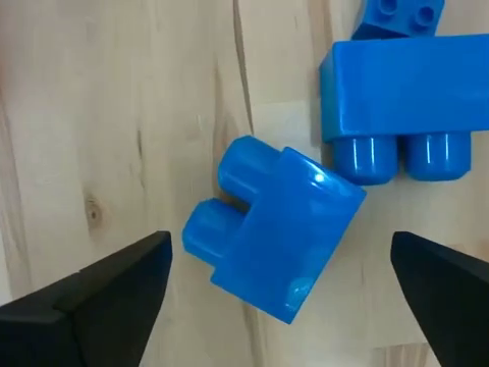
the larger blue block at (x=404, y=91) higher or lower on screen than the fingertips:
higher
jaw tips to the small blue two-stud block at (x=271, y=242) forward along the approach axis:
2 cm
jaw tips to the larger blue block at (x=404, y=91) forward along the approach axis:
4 cm
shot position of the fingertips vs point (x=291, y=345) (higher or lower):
higher
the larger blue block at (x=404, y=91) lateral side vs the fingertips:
right
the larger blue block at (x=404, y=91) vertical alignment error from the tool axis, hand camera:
5 cm up
